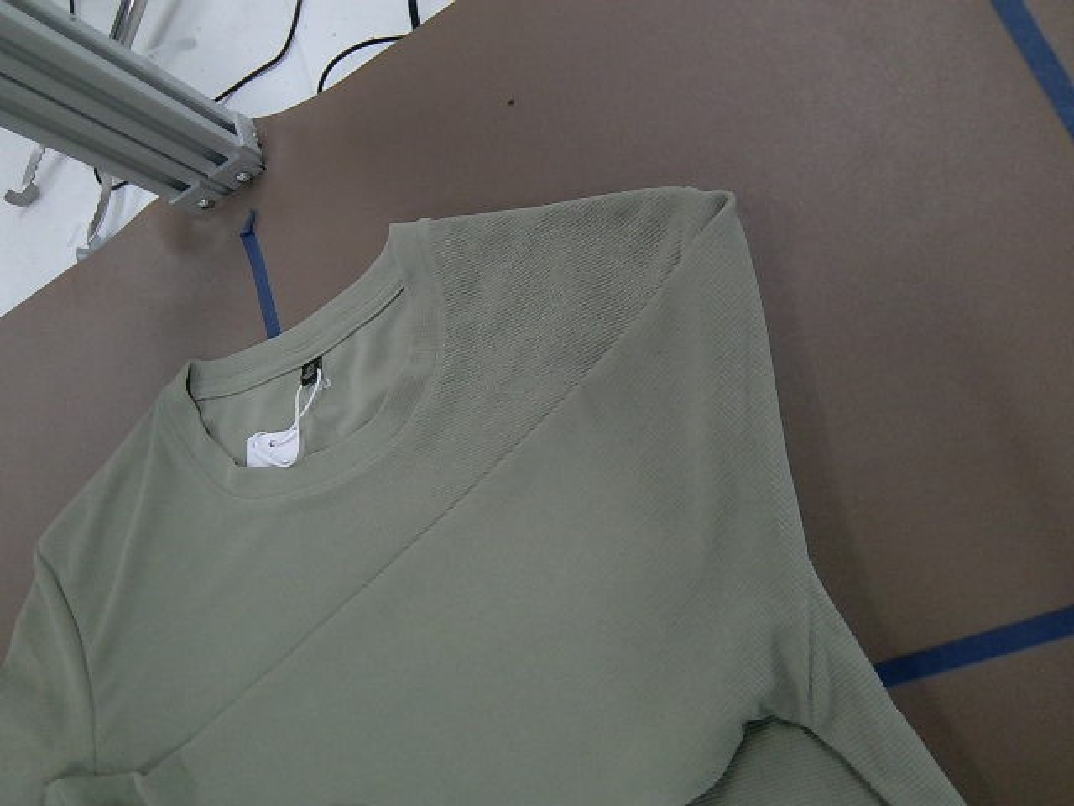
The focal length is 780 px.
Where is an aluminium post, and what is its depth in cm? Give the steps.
Position in the image: (136, 118)
Edge pixels: (85, 162), (148, 59)
Span in pixels = √((148 - 85)² + (162 - 59)²) = 121 px
True span ≈ 6.7 cm
Distance from the camera = focal length × true span / span in pixels = 780 × 6.7 / 121 = 43.2 cm
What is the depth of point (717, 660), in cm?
32.7
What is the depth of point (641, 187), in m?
0.382
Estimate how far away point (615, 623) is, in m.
0.354
